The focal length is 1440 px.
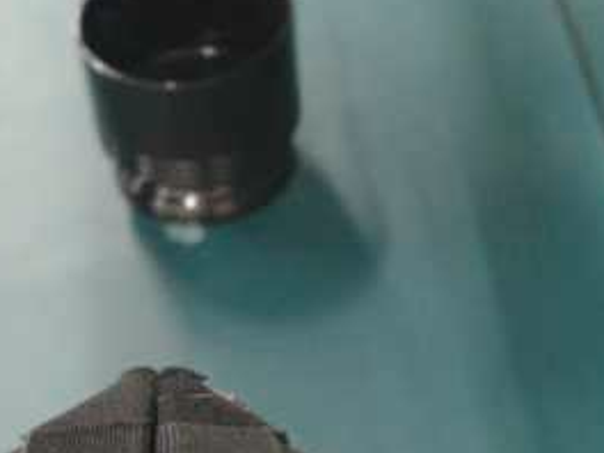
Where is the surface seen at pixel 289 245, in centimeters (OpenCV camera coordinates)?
(-0.4, 0.7, 48.6)

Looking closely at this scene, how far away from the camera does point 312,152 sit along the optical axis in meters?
0.52

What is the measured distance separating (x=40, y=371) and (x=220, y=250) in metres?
0.07

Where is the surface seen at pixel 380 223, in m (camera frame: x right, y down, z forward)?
(0.026, -0.001, 0.491)

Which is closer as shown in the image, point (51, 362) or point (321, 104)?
point (51, 362)

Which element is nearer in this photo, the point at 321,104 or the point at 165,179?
the point at 165,179

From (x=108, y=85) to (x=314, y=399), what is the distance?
0.12 metres

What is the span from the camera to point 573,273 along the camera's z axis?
1.540 feet

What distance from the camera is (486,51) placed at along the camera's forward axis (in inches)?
21.78

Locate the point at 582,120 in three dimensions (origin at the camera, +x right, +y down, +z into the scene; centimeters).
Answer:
(9.9, -3.7, 52.2)

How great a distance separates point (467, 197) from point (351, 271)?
0.168 ft

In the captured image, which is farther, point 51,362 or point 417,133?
point 417,133

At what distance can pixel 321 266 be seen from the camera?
1.568 ft

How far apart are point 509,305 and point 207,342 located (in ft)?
0.32

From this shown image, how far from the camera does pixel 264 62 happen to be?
457 mm

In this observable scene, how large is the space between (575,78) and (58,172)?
19.1cm

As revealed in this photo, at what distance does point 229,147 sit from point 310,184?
44 millimetres

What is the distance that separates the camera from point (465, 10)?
57.2 centimetres

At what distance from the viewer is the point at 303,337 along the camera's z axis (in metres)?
0.46

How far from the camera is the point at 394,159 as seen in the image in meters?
0.51

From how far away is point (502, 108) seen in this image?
529mm
